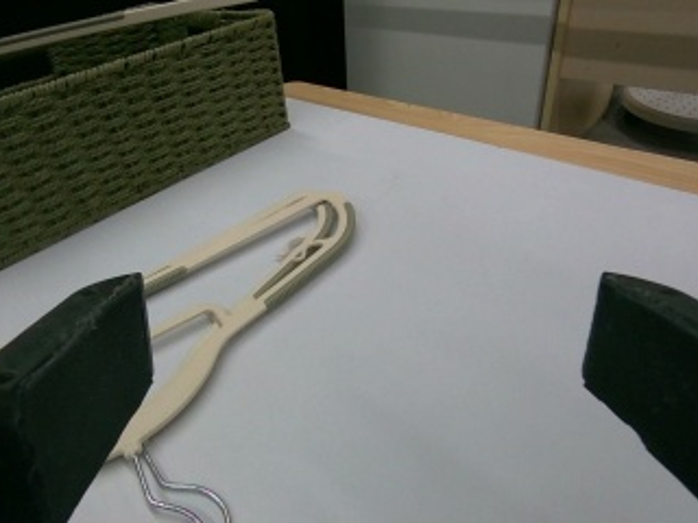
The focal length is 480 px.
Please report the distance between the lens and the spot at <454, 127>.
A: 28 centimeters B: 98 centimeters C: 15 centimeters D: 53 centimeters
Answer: D
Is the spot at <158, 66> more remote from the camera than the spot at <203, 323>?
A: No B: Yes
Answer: B
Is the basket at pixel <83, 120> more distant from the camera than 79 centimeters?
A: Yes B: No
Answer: B
